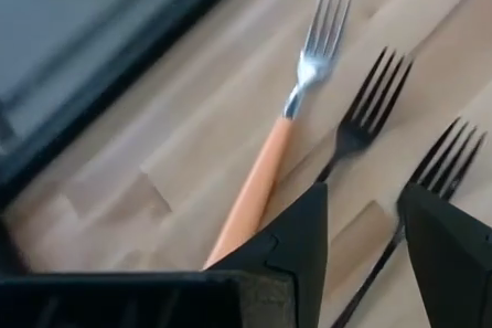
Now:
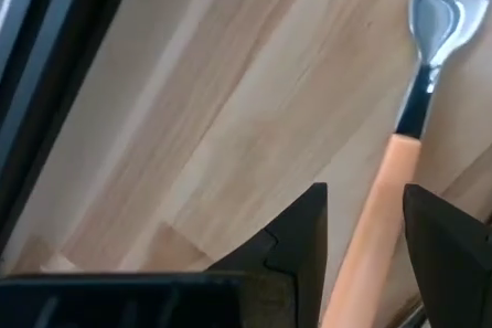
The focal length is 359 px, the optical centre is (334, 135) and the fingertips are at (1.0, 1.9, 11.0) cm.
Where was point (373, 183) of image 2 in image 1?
[264, 144]
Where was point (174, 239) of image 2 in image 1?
[145, 183]
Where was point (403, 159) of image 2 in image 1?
[282, 130]
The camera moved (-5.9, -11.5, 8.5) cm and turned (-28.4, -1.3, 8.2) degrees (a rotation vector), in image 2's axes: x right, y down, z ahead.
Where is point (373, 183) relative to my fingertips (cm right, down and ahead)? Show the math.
Match in image 1: (264, 144)
Lens distortion: small
With the camera's turn undone = (264, 144) rotated by (28.4, 1.3, -8.2) degrees = (253, -35)
Shift in y = -35 - 183 = -218 px
Pixels from centre = -35 - 135 = -170 px
Depth = (focal length × move down - pixels from centre × move ahead) / shift = (359 × (-11.5) - (-170) × 8.5) / (-218) = (-4128.5 - (-1445)) / (-218) = -2683.5 / (-218) = 12.3 cm
Right of the camera = (x - centre x) × depth / focal length = (373 - 334) × 12.3 / 359 = 1.3 cm
Down from the camera = (y - centre y) × depth / focal length = (183 - 135) × 12.3 / 359 = 1.6 cm
Offset = (right, down, depth) - fingertips = (1.3, 1.6, 12.3) - (1.0, 1.9, 11.0) = (0.3, -0.3, 1.3) cm
Would closing now pinch that exact spot? maybe
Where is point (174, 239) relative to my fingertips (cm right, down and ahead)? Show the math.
Match in image 1: (145, 183)
Lens distortion: small
With the camera's turn undone = (145, 183) rotated by (28.4, 1.3, -8.2) degrees = (144, 28)
Shift in y = 28 - 239 = -211 px
Pixels from centre = 28 - 135 = -107 px
Depth = (focal length × move down - pixels from centre × move ahead) / shift = (359 × (-11.5) - (-107) × 8.5) / (-211) = (-4128.5 - (-909.5)) / (-211) = -3219 / (-211) = 15.3 cm
Right of the camera = (x - centre x) × depth / focal length = (174 - 334) × 15.3 / 359 = -6.8 cm
Down from the camera = (y - centre y) × depth / focal length = (239 - 135) × 15.3 / 359 = 4.4 cm
Offset = (right, down, depth) - fingertips = (-6.8, 4.4, 15.3) - (1.0, 1.9, 11.0) = (-7.8, 2.5, 4.3) cm
Would closing now pinch that exact spot? no
